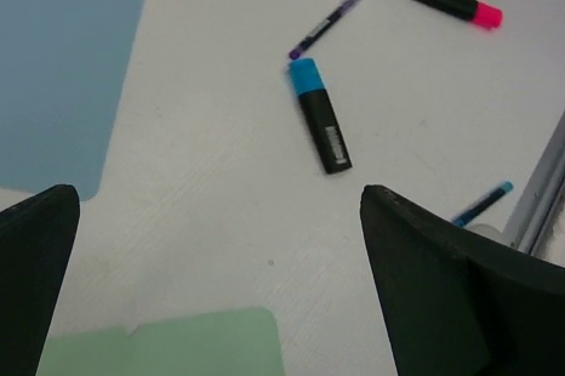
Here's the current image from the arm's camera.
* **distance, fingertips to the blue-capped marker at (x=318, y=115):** 10.5 in
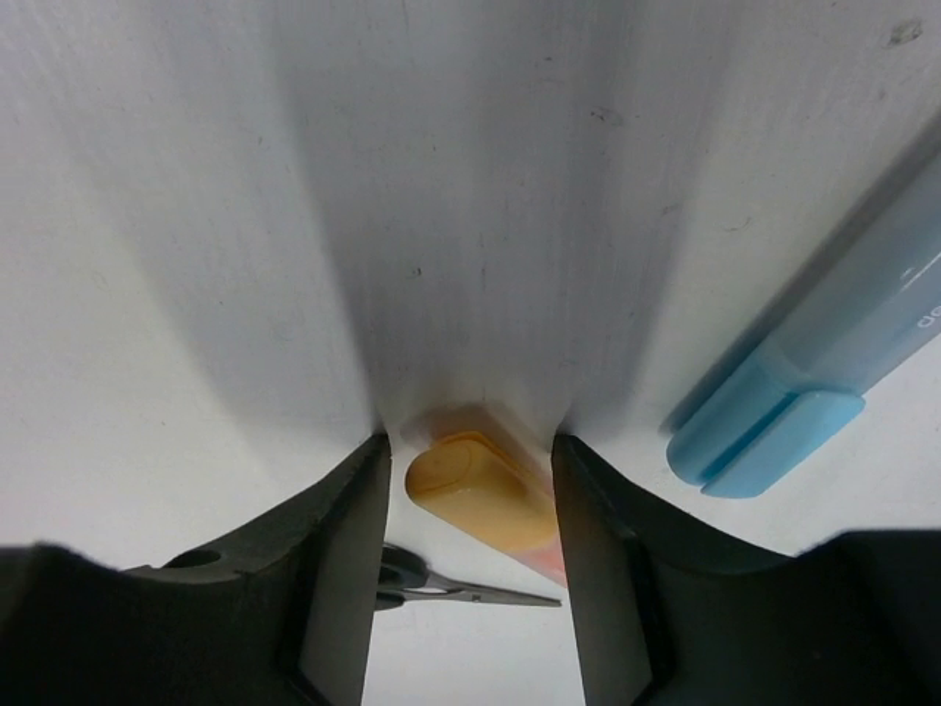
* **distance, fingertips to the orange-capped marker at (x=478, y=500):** 0.7 in
